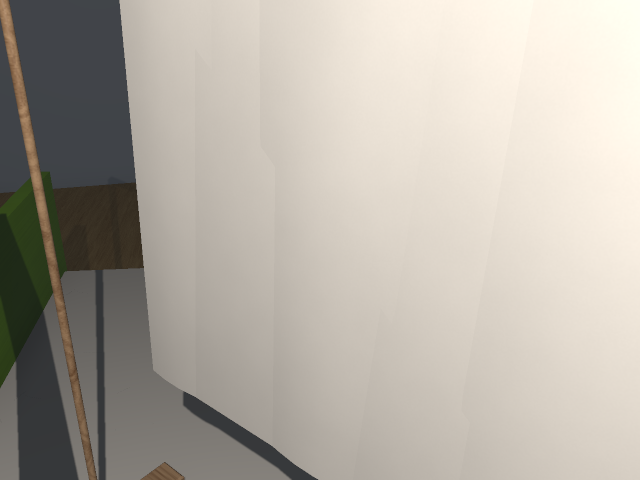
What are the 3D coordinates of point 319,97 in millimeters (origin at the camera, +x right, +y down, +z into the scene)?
(0, -49, 196)

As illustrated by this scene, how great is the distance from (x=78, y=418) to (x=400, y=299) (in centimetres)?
34.8

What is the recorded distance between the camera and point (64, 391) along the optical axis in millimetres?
670

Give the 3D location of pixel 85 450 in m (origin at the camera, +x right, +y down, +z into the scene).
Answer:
(-0.190, 0.171, 0.458)

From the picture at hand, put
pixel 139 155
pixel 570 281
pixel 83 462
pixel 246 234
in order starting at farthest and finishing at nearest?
1. pixel 83 462
2. pixel 139 155
3. pixel 246 234
4. pixel 570 281

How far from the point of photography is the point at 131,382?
2.257 feet

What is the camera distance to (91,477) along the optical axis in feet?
1.544

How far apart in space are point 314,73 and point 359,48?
0.80 inches

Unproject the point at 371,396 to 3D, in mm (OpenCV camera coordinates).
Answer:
(20, 62, 224)

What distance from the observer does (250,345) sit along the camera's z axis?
0.263 m

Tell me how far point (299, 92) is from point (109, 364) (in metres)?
0.617

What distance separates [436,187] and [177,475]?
0.475m

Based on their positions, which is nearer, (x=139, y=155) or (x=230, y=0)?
(x=230, y=0)

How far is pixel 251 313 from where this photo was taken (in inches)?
10.06

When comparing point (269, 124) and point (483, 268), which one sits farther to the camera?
point (269, 124)

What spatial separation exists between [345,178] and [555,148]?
72 mm

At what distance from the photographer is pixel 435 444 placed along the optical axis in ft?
0.692

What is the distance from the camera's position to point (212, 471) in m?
0.567

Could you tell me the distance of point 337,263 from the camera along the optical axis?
213 millimetres

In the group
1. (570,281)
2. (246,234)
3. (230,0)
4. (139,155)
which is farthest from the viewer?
(139,155)

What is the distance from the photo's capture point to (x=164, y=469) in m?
0.553

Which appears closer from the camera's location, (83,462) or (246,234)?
(246,234)

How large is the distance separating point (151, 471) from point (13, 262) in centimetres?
34.8
